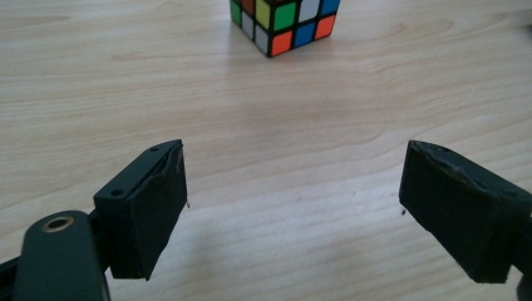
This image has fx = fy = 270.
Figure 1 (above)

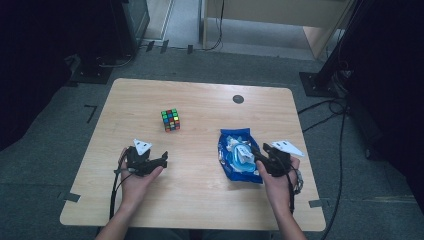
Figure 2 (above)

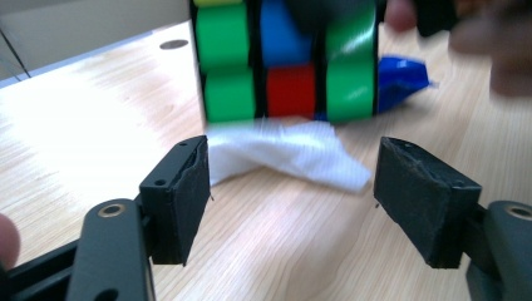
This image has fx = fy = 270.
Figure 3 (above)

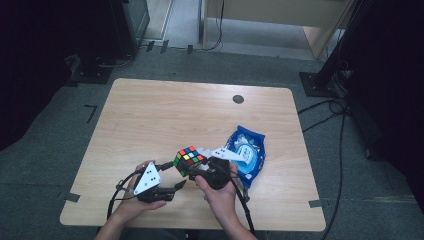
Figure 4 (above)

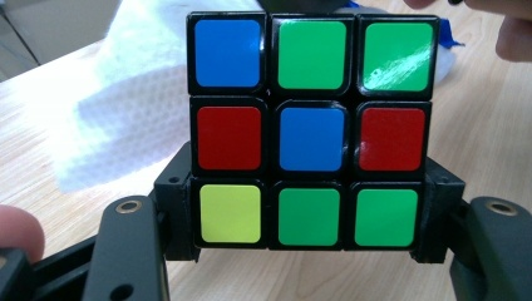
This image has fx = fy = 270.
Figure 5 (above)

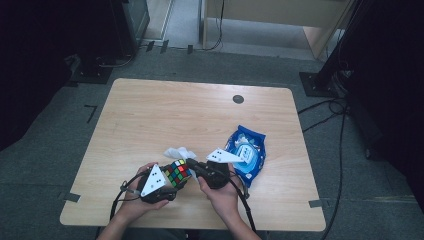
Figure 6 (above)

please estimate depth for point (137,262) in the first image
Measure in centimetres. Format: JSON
{"value_cm": 6.8}
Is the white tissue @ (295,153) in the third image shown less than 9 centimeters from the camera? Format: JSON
{"value": false}
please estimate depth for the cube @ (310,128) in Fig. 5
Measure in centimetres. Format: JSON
{"value_cm": 7.2}
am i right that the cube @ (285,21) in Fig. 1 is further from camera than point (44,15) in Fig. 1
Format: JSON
{"value": false}
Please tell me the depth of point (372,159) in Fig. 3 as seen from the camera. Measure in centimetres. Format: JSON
{"value_cm": 22.4}
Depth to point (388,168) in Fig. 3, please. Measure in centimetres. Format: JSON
{"value_cm": 9.4}
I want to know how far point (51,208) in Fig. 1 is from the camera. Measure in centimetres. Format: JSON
{"value_cm": 12.5}
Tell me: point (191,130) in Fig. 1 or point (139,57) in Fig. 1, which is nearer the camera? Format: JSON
{"value": "point (191,130) in Fig. 1"}
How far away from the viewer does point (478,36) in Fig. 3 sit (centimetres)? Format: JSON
{"value_cm": 11.1}
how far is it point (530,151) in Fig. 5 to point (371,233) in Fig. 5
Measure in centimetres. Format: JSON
{"value_cm": 17.2}
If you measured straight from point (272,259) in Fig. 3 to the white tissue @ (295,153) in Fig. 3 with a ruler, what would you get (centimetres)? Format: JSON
{"value_cm": 8.2}
